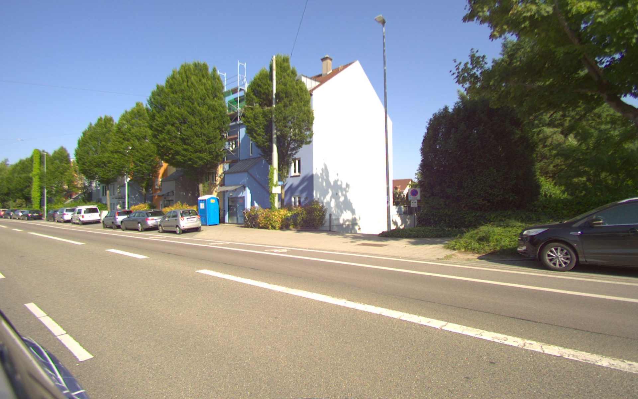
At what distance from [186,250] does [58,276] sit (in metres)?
4.61

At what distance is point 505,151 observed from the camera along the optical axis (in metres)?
14.1

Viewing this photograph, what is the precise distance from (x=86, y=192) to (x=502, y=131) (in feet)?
171

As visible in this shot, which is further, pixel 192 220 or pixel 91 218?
pixel 91 218

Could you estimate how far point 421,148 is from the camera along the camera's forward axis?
17368 millimetres

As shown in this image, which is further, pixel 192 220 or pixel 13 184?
pixel 13 184

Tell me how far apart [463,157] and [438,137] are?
2.13 m

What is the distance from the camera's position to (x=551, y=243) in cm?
811

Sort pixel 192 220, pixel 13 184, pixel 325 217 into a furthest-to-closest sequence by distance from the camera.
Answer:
pixel 13 184 → pixel 325 217 → pixel 192 220

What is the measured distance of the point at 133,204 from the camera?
130 feet

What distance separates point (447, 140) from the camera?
1545 centimetres

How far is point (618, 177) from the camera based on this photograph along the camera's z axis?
489 inches

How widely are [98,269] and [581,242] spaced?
11172 mm

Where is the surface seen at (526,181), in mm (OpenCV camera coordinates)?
(9213, -718, 14382)

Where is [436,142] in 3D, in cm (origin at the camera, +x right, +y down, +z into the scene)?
(587, -260, 1593)

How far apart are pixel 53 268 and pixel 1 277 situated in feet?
3.74

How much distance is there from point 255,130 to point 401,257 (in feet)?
45.2

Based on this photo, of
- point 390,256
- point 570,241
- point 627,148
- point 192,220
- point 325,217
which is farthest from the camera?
point 325,217

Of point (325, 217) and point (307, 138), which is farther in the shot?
point (325, 217)

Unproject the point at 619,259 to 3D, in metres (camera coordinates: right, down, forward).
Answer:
(6.55, 1.28, 7.11)

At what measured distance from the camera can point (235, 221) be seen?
2654 centimetres

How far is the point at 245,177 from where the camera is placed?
2461 cm

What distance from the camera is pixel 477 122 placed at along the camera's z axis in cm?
1524
